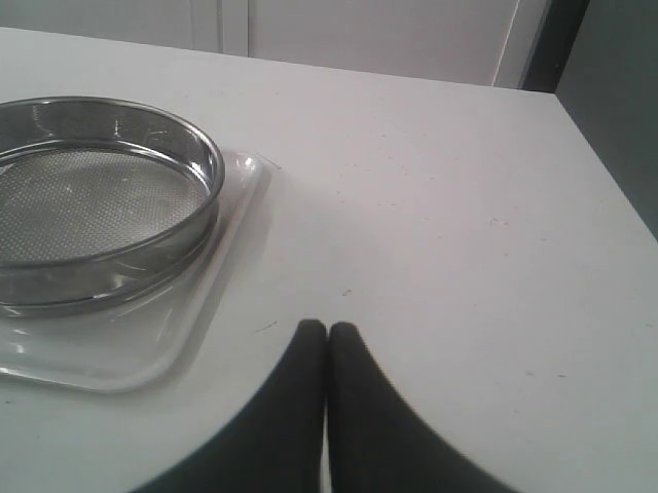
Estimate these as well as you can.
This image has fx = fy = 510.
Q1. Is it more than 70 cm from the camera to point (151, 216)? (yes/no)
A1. No.

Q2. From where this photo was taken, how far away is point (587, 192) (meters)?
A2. 0.487 m.

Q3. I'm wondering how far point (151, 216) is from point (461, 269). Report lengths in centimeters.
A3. 24.0 cm.

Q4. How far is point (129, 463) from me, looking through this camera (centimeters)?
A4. 24.6 cm.

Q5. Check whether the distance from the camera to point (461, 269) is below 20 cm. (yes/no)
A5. No.

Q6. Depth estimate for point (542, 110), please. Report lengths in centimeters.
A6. 63.8 cm.

